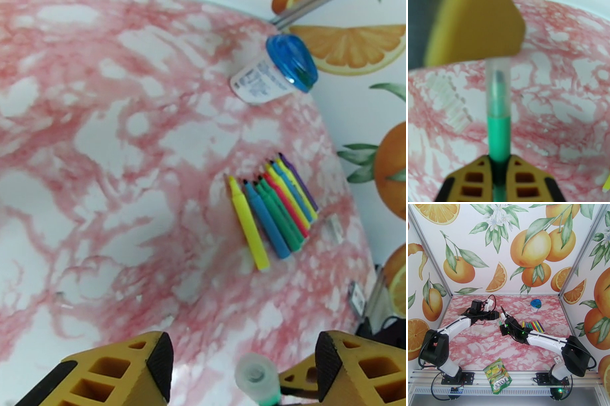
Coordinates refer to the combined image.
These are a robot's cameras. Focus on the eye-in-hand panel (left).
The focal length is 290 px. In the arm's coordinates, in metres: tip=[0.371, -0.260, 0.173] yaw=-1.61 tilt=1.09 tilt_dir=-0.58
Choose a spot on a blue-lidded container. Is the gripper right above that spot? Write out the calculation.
Blue-lidded container: at (277, 63)
Spot straight below the gripper: (106, 319)
Gap right in the picture: about 0.122 m
Gap up in the picture: about 0.303 m
Picture right, in the arm's axes = (cos(yaw), sin(yaw)) = (cos(-1.61), sin(-1.61)) = (-0.039, -0.999)
Picture up, in the arm's axes = (-sin(yaw), cos(yaw)) = (0.999, -0.039)
Move = gap right * picture right + gap up * picture up = 0.122 * (-0.039, -0.999) + 0.303 * (0.999, -0.039) = (0.298, -0.134) m
New position = tip + move = (0.371, -0.260) + (0.298, -0.134) = (0.669, -0.394) m
Distance to move = sqrt(0.298^2 + (-0.134)^2) = 0.327 m
Lined up (within 0.02 m)? 0.327 >= 0.02, so no
